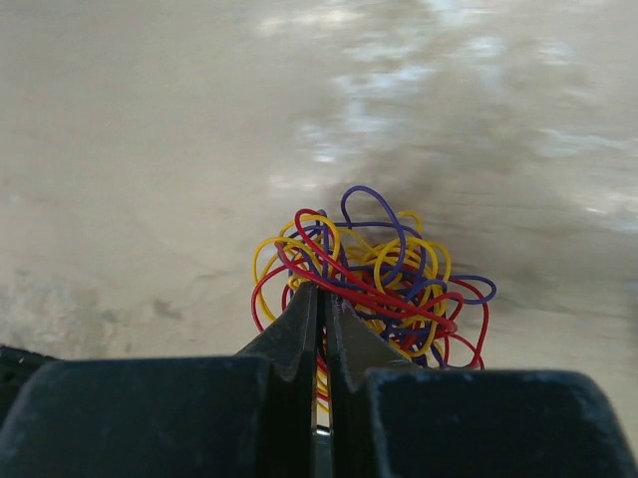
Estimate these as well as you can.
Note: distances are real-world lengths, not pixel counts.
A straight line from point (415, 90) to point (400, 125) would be 1.6 centimeters long.
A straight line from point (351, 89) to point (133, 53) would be 11.8 centimeters long.
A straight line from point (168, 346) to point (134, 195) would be 11.0 centimeters long.
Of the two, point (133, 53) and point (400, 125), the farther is point (133, 53).
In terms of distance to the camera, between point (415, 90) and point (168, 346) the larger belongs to point (168, 346).
